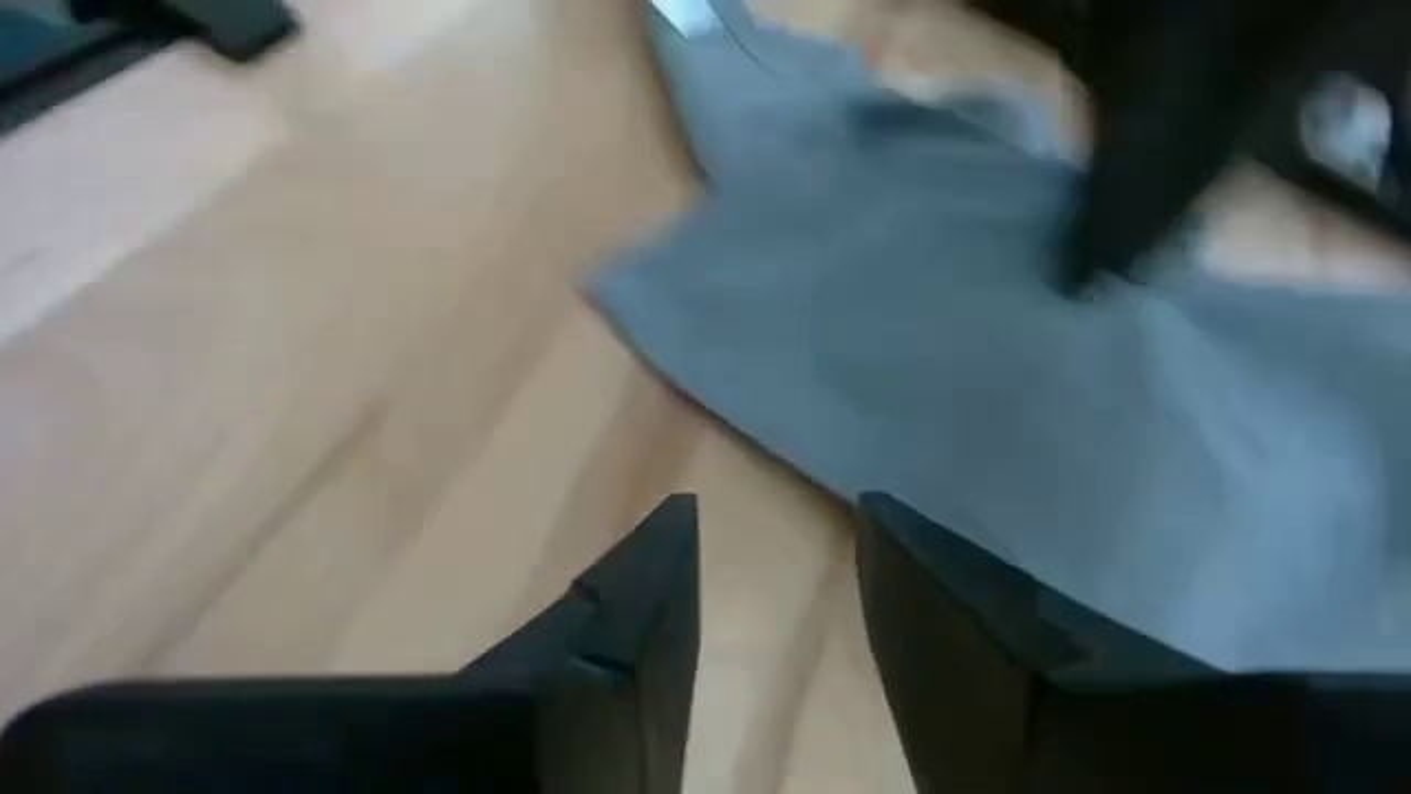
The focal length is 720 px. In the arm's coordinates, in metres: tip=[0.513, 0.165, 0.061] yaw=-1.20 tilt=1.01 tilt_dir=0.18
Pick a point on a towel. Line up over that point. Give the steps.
Towel: pixel (971, 398)
Spot straight below the gripper: (677, 637)
Gap right in the picture ≈ 0.073 m
Gap up in the picture ≈ 0.064 m
Picture right, in the arm's axes = (cos(yaw), sin(yaw)) = (cos(-1.20), sin(-1.20)) = (0.362, -0.932)
Picture up, in the arm's axes = (-sin(yaw), cos(yaw)) = (0.932, 0.362)
Move = gap right · picture right + gap up · picture up = 0.073 · (0.362, -0.932) + 0.064 · (0.932, 0.362) = (0.086, -0.045) m
Target = tip + move = (0.513, 0.165) + (0.086, -0.045) = (0.599, 0.120) m
Distance to move = √(0.086² + (-0.045)²) = 0.097 m
Lined up already (within 0.02 m)? 0.097 ≥ 0.02, so no
